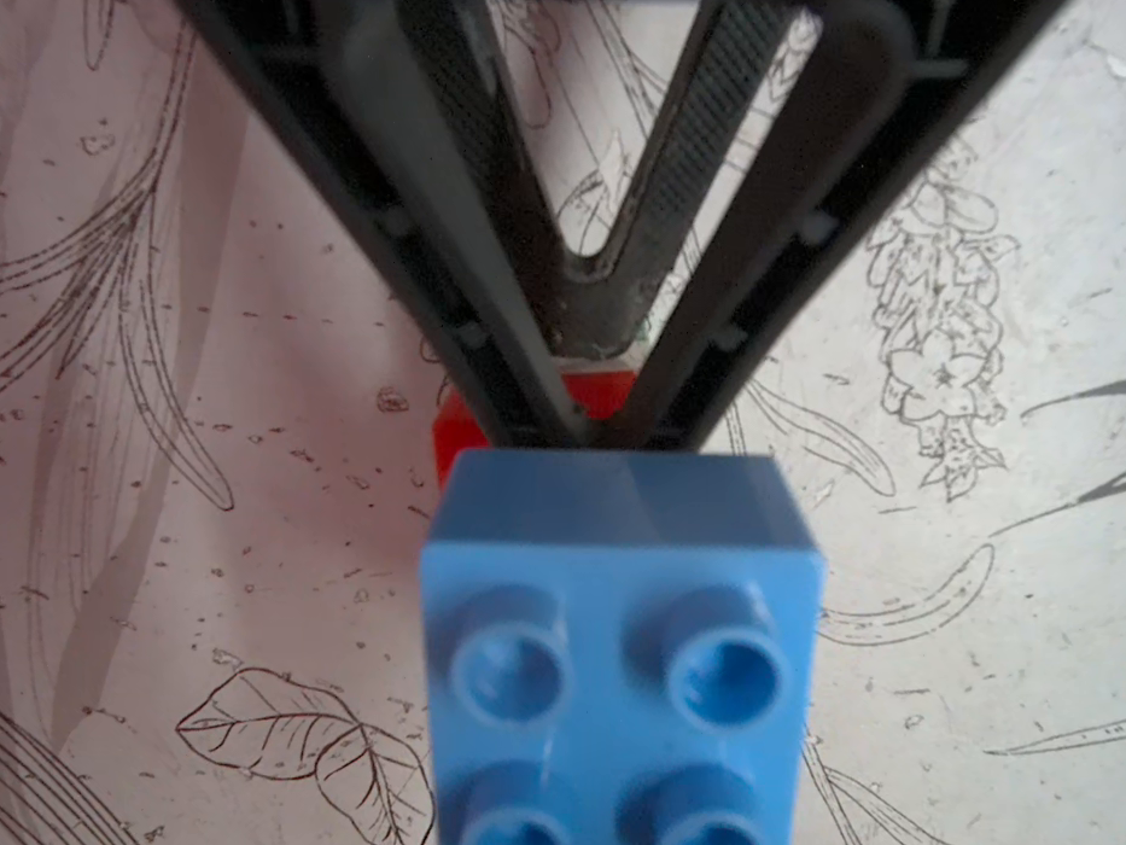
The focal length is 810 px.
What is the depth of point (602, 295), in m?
0.123
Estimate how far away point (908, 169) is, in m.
0.064
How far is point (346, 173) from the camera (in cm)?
6.5
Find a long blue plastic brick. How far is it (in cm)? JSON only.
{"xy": [620, 573], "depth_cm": 6.1}
